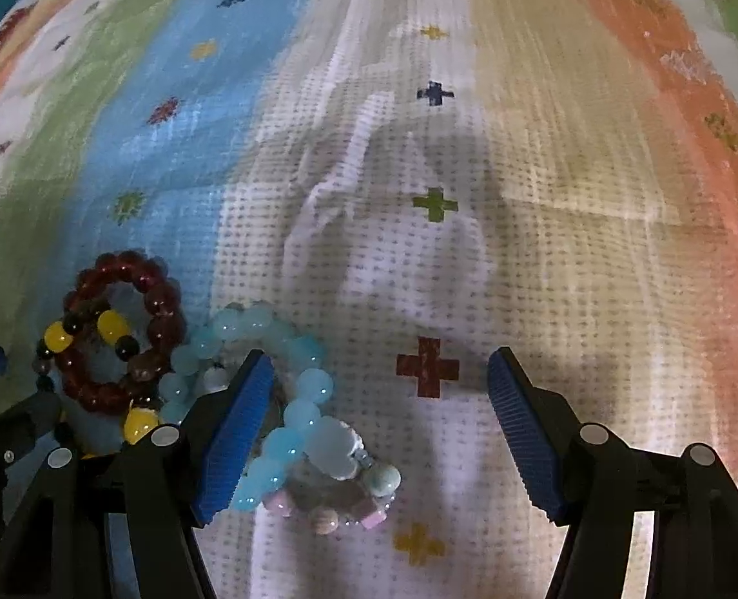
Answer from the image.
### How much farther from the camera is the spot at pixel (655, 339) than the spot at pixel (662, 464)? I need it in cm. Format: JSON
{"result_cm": 5.0}

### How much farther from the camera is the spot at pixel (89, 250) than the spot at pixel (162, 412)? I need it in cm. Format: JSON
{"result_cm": 2.9}

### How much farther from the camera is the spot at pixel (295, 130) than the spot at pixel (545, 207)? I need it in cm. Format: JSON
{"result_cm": 2.2}

